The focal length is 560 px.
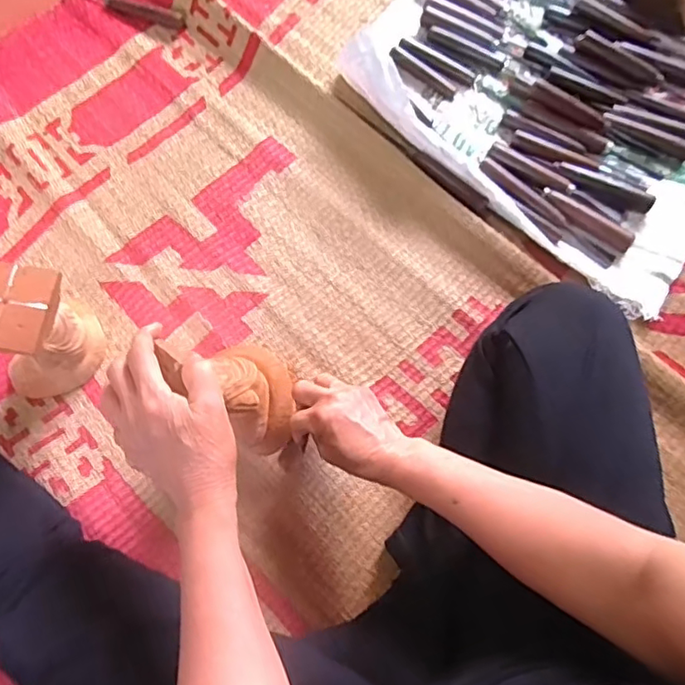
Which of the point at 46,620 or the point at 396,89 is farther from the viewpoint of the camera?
the point at 396,89

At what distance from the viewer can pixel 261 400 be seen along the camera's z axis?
0.54 meters

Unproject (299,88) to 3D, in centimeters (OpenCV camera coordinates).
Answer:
(-5.6, -32.3, 70.7)

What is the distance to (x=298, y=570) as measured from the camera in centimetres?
57.0

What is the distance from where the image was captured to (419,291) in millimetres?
657

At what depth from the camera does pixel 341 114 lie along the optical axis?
0.70 metres

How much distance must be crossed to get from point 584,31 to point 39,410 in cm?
79.8

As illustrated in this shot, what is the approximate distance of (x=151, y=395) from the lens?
0.40 meters

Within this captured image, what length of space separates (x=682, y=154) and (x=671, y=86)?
9.0cm

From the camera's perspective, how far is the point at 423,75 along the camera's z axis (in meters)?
0.72

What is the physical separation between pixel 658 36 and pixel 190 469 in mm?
761

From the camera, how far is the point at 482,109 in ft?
2.34

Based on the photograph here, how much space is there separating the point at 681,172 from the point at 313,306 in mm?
466

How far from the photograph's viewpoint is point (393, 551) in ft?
1.80

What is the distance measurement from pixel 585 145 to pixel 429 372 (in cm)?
34.4

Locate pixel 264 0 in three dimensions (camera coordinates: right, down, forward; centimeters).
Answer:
(-11.0, -47.1, 76.1)

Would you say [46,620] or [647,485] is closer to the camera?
[46,620]

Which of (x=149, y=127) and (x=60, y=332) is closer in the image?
(x=60, y=332)

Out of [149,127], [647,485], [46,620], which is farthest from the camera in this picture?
[149,127]

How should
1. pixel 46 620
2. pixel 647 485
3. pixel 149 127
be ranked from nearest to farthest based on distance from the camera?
1. pixel 46 620
2. pixel 647 485
3. pixel 149 127

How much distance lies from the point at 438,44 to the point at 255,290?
40.8 centimetres

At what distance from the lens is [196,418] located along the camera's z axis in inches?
15.44

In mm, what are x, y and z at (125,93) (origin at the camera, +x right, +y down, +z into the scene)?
(-289, -330, 720)
